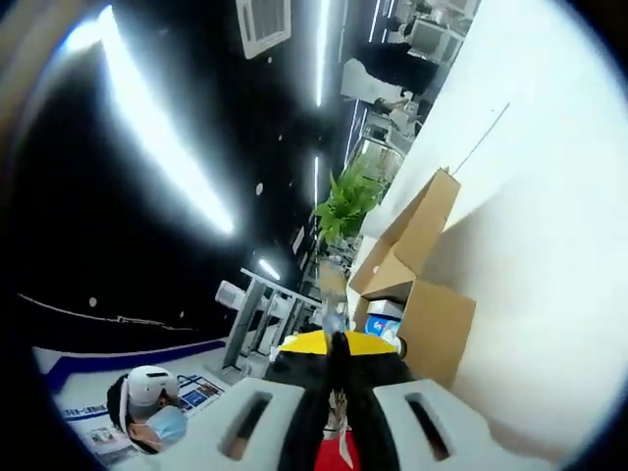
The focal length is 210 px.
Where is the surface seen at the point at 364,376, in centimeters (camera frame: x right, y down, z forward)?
(1.3, 5.2, 6.5)

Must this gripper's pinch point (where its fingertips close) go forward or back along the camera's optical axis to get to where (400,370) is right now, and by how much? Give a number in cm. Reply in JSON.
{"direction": "back", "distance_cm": 6.1}

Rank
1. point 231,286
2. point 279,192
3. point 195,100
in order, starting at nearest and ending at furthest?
1. point 195,100
2. point 231,286
3. point 279,192

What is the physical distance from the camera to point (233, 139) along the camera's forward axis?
217.7 cm

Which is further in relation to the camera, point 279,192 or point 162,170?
point 279,192

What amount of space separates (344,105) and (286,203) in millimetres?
3106

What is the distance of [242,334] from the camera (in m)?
2.485

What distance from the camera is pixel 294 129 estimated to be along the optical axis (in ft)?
11.140

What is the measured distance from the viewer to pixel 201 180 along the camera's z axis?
78.22 inches

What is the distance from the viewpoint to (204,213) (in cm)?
227.7

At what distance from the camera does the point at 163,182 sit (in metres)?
1.503

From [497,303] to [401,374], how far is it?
172mm

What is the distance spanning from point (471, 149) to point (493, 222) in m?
0.197

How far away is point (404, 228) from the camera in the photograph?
418 mm

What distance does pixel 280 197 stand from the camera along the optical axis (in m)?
4.059

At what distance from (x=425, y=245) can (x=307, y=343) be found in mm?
162

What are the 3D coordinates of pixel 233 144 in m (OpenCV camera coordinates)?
(-1.235, -1.199, 2.221)

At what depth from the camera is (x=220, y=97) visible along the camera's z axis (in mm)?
1604

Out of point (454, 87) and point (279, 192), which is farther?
point (279, 192)

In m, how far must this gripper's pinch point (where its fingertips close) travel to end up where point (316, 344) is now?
0.043

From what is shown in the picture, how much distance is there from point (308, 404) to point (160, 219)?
7.813ft

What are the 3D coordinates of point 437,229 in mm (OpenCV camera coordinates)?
(118, -11, 208)

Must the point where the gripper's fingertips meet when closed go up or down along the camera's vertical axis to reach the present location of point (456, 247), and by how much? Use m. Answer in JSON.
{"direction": "up", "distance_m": 0.041}

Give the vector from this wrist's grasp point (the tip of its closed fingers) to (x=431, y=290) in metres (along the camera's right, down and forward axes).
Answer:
(0.092, -0.002, 0.062)

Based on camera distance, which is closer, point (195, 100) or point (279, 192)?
point (195, 100)

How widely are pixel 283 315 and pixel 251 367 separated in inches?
33.93

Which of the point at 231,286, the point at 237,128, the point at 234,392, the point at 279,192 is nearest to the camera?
the point at 234,392
